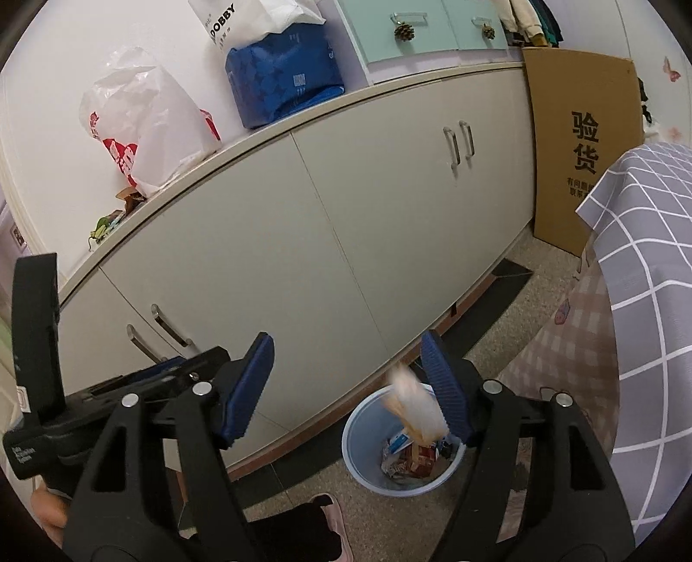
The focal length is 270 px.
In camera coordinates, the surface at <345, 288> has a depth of 56.2 cm.
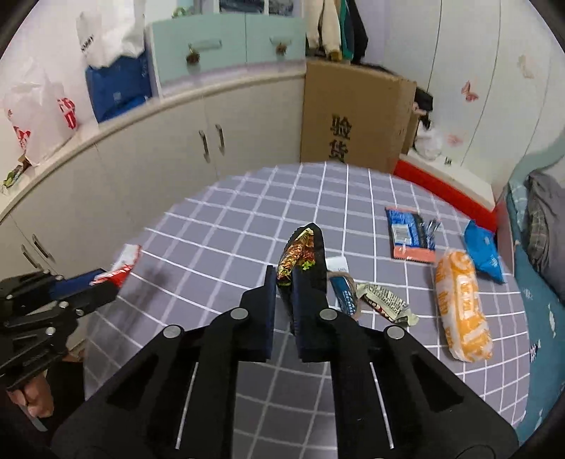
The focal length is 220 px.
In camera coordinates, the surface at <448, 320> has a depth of 14.2 cm.
